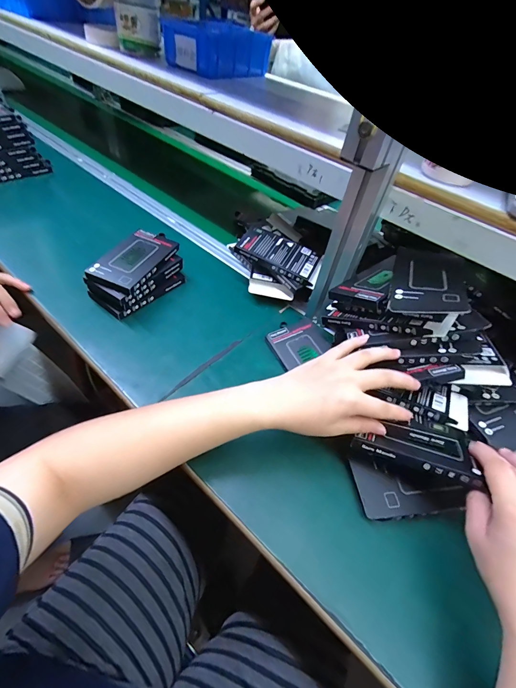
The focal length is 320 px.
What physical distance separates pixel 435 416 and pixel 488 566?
0.439ft

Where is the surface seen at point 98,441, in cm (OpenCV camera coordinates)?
(-15.0, 9.1, 29.7)

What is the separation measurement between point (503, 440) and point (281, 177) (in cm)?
76.4

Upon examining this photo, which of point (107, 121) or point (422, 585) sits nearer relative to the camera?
point (422, 585)

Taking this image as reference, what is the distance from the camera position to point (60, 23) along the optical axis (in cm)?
73.5

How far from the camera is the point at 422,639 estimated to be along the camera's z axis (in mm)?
280

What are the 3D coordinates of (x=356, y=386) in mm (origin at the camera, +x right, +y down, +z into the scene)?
(99, 43, 316)

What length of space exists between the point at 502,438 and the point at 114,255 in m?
0.567

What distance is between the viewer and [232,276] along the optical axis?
23.63 inches

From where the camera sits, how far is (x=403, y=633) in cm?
28.6

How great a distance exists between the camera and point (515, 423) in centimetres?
37.4

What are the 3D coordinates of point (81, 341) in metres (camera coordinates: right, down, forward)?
(-0.254, -0.004, 0.454)

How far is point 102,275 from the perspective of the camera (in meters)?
0.455

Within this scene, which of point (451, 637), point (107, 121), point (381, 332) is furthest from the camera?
point (107, 121)

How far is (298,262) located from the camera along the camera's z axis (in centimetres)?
51.8

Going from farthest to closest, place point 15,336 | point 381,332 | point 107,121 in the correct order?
point 107,121
point 15,336
point 381,332

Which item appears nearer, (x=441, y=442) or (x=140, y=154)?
(x=441, y=442)

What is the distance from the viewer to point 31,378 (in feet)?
2.125

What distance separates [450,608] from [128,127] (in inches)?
59.04

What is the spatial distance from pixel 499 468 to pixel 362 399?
12.6cm

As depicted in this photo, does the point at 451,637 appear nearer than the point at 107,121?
Yes

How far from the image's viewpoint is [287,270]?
1.665 feet

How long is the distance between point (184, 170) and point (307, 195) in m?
0.756
